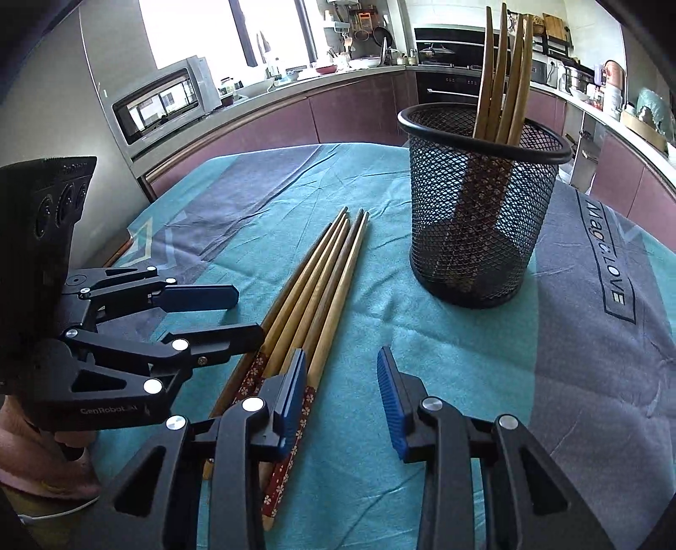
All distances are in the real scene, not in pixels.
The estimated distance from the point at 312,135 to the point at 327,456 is 43.7 inches.
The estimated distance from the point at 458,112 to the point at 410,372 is 6.0 inches.
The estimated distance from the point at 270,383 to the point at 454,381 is 3.3 inches.
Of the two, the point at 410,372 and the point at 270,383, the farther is the point at 410,372.
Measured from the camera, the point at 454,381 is 4.4 inches away.
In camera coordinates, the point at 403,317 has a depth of 5.6 inches.
